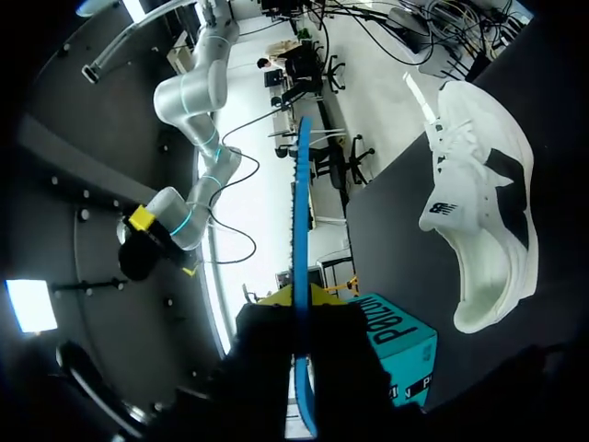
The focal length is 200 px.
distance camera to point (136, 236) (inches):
8.9
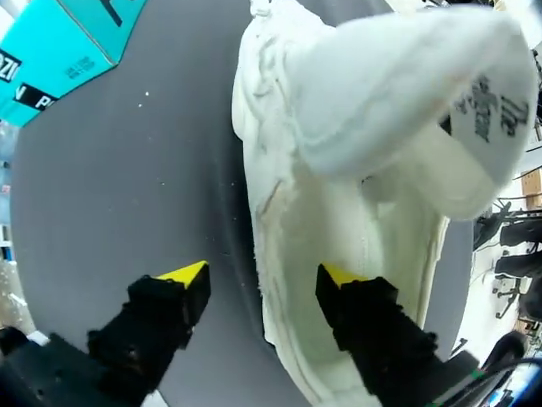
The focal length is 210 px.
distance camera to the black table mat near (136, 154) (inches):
6.2
